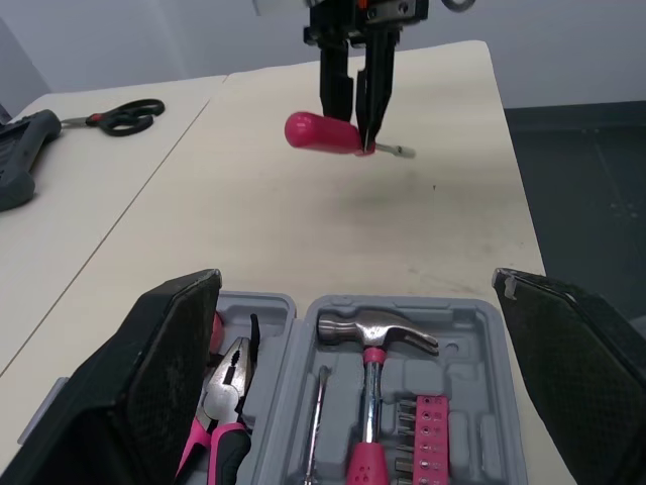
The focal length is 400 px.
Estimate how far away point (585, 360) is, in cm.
6.7
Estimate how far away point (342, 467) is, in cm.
19.7
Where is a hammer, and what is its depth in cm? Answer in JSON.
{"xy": [373, 328], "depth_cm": 24.2}
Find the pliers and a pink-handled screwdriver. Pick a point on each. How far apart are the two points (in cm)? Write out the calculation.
Pliers: pixel (218, 431), depth: about 21.4 cm
Pink-handled screwdriver: pixel (308, 130), depth: about 20.7 cm
Gap in the image plane: about 16.8 cm
Depth gap = 21.4 - 20.7 = 0.7 cm
Distance = sqrt(gap in the image plane^2 + depth gap^2) = sqrt(16.8^2 + 0.7^2) = 16.8 cm
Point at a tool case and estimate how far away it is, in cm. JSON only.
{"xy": [559, 343], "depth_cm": 7.4}
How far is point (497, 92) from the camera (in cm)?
44.2
